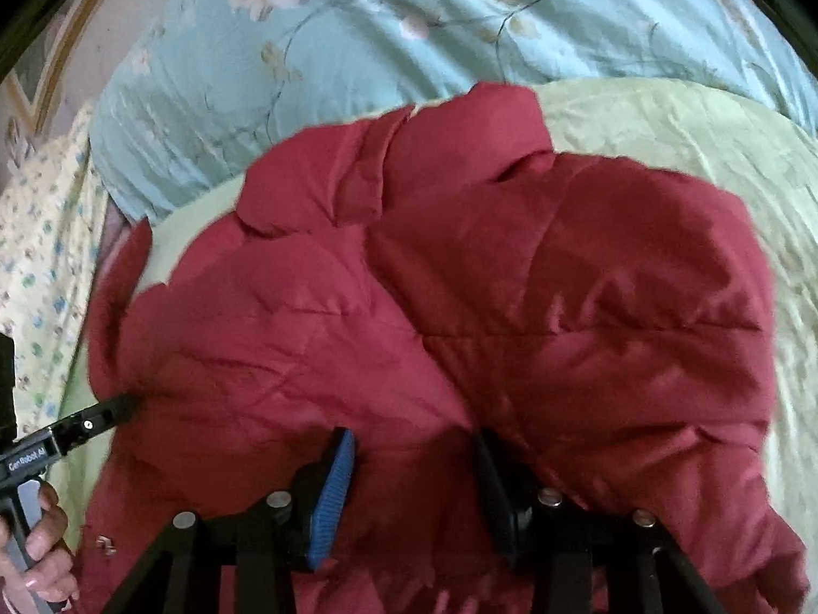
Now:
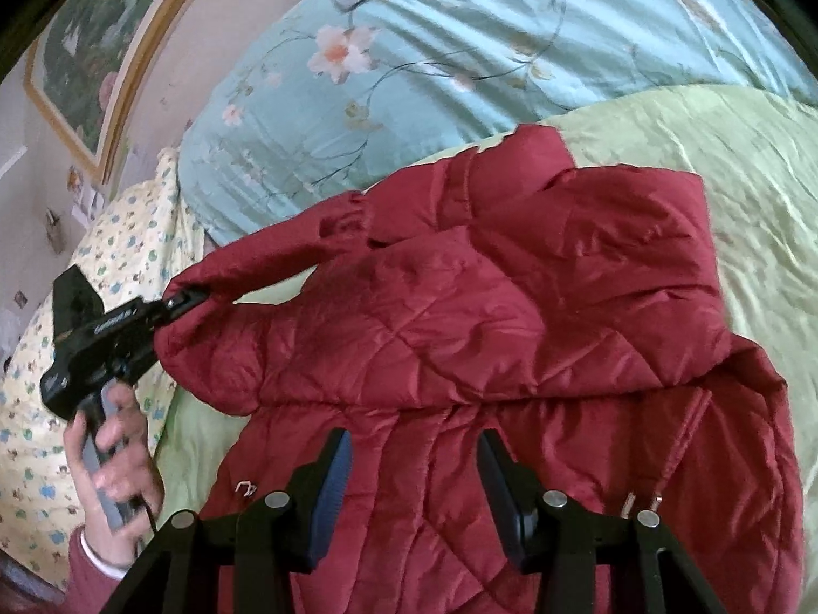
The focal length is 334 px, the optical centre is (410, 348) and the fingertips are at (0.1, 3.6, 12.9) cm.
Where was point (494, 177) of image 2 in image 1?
[425, 150]
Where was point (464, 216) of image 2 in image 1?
[369, 203]
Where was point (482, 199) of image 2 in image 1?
[400, 181]
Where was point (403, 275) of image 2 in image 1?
[253, 311]
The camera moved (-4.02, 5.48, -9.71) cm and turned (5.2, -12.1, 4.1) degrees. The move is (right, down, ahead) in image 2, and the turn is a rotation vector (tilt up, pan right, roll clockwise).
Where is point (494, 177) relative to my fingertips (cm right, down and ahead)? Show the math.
Same point in image 1: (425, 150)
Lens distortion: too large to triangulate
Depth by eye ≈ 28.3 cm
Right of the camera ≈ 8.1 cm
Down from the camera ≈ -16.4 cm
From the fingertips = (right, down, depth) − fingertips = (8.1, -16.4, 28.3) − (0.1, 3.6, 12.9) = (8.0, -20.0, 15.4) cm
Between the fingers? no
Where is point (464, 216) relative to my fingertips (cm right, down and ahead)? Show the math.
Same point in image 1: (369, 203)
Lens distortion: too large to triangulate
Depth by eye ≈ 30.0 cm
Right of the camera ≈ 5.1 cm
Down from the camera ≈ -12.7 cm
From the fingertips = (right, down, depth) − fingertips = (5.1, -12.7, 30.0) − (0.1, 3.6, 12.9) = (5.0, -16.3, 17.1) cm
Between the fingers? no
